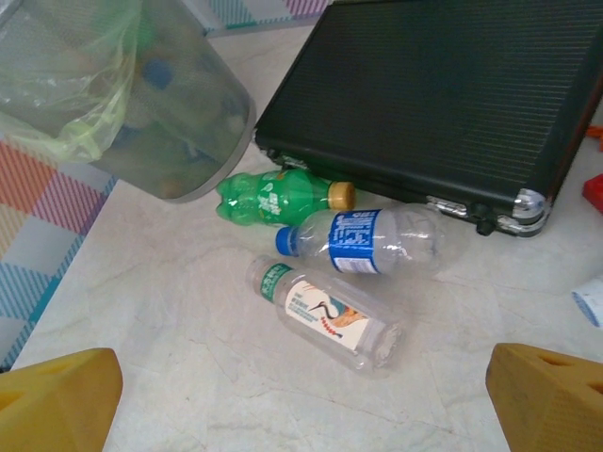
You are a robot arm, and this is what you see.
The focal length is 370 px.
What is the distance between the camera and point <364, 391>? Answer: 0.312 metres
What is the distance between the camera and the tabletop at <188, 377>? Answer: 0.411 metres
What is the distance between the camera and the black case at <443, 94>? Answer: 0.312 metres
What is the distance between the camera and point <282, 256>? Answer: 0.411 metres
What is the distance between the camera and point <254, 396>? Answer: 0.361 metres
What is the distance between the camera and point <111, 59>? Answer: 0.342 metres
